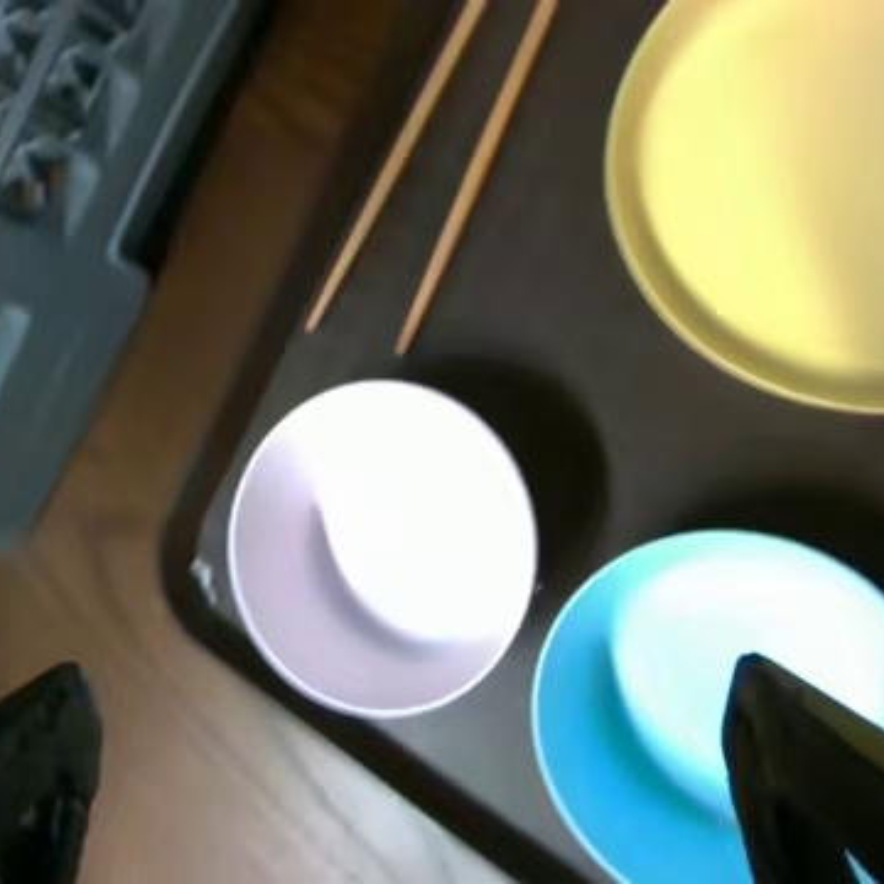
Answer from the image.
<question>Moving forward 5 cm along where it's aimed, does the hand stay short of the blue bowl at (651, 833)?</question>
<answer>yes</answer>
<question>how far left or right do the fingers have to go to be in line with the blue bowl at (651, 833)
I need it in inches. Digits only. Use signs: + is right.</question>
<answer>+3.4</answer>
